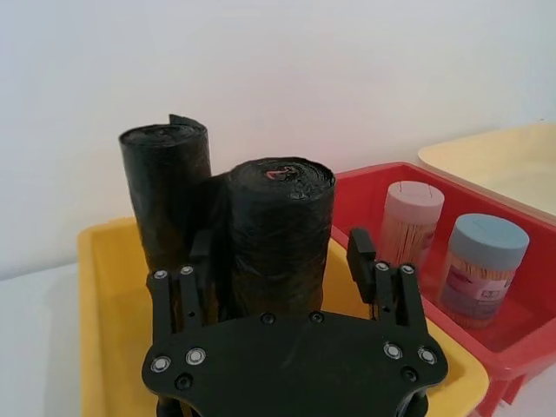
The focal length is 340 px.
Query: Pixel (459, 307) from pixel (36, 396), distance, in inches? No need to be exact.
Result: Best guess: 13 in.
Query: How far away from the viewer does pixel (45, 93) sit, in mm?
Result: About 314 mm.
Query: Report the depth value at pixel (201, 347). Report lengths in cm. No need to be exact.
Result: It's 11 cm away.
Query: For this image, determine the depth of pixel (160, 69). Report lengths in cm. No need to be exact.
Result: Approximately 34 cm.
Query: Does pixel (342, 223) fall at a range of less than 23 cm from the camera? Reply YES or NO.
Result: NO
